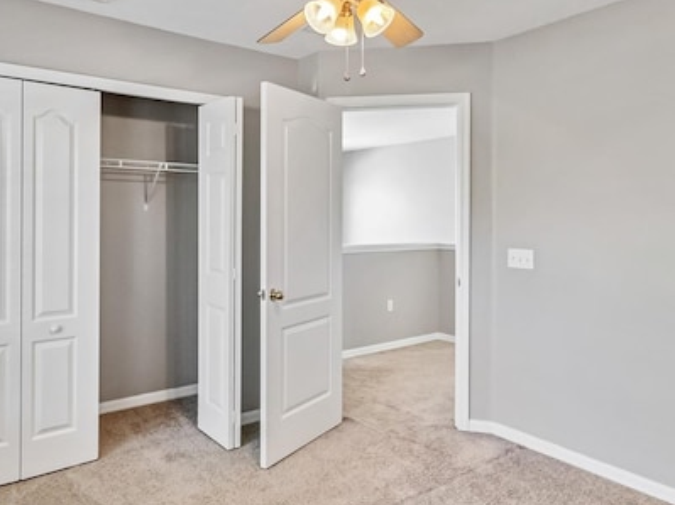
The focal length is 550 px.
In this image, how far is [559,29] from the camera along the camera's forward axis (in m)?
3.07

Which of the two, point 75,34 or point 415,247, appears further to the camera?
point 415,247

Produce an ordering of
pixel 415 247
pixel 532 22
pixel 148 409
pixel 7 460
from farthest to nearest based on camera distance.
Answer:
pixel 415 247 → pixel 148 409 → pixel 532 22 → pixel 7 460

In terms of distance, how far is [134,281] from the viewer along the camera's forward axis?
369 centimetres

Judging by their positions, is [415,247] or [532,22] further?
[415,247]

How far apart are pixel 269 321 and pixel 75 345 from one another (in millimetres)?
1029

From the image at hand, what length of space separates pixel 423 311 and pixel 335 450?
3149mm

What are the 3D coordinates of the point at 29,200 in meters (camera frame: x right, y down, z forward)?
(-1.52, -0.26, 2.58)

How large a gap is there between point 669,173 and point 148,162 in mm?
2937

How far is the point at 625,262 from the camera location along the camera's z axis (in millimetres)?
2867

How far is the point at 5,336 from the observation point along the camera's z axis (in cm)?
254

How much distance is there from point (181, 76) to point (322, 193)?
108cm

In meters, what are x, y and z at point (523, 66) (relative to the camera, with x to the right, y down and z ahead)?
(1.06, -1.07, 3.24)

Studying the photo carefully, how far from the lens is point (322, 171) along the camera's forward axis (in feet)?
10.6

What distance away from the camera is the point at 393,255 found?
18.9 feet

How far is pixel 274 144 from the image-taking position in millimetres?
2864

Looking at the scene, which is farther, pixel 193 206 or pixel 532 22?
pixel 193 206

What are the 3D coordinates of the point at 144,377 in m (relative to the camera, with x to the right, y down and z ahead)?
(-1.37, 0.88, 3.77)

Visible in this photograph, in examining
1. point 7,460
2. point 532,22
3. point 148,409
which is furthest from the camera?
point 148,409

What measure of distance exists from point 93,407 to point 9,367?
0.50 meters

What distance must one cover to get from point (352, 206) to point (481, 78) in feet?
19.1

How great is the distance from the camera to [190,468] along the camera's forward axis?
9.29ft

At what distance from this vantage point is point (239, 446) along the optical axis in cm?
311
